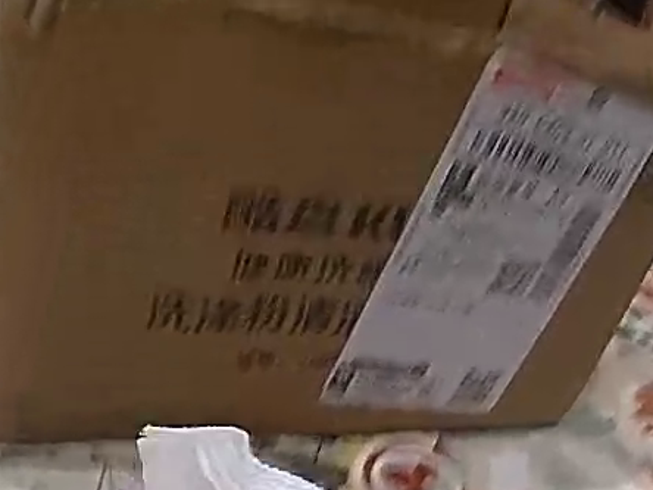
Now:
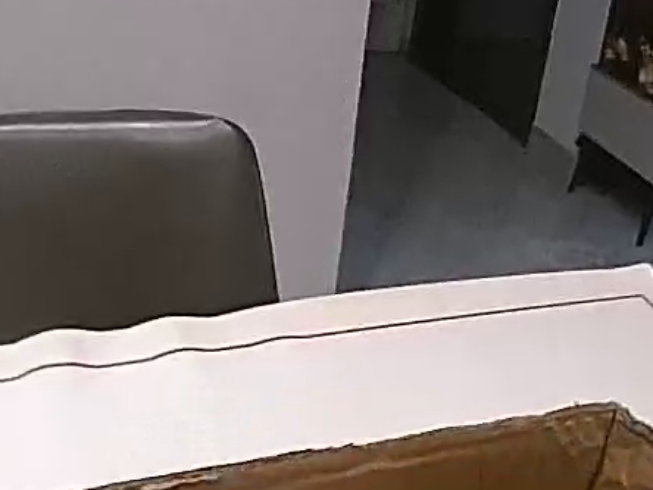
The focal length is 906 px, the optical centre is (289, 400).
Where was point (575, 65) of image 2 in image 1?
hidden
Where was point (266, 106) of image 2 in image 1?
out of view
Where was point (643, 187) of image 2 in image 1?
hidden
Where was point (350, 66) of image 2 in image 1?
out of view
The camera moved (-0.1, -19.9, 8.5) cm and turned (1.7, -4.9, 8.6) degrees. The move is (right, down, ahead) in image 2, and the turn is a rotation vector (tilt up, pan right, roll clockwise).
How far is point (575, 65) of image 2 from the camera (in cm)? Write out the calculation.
Same point in image 1: hidden, so can't triangulate
Depth ≈ 246.9 cm
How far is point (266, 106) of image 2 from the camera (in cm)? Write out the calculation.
Same point in image 1: out of view, so can't triangulate
Depth ≈ 135.3 cm
